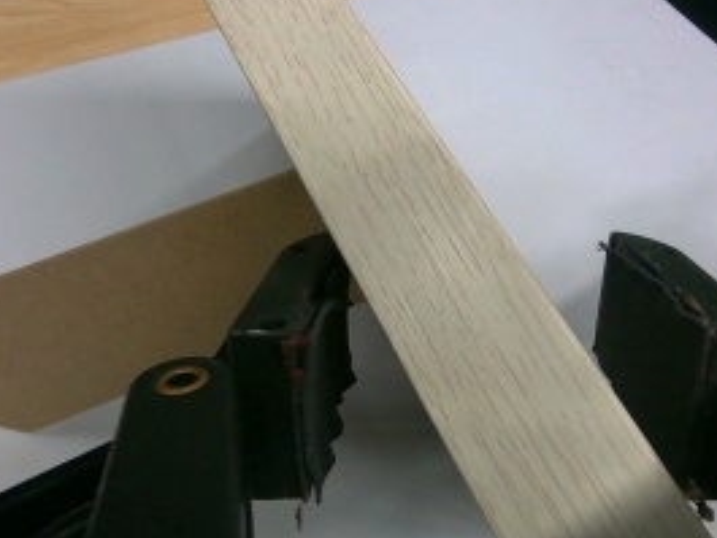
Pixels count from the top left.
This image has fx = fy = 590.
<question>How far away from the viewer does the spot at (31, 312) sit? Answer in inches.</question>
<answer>around 8.1 in</answer>
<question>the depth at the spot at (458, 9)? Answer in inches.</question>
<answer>around 16.2 in</answer>
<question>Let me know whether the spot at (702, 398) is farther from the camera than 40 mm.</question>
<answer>yep</answer>
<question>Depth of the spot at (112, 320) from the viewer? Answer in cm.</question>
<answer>around 21.7 cm</answer>
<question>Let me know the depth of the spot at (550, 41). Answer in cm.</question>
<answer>around 40.6 cm</answer>
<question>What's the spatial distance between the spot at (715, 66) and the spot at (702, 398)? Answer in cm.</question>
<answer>around 45.5 cm</answer>
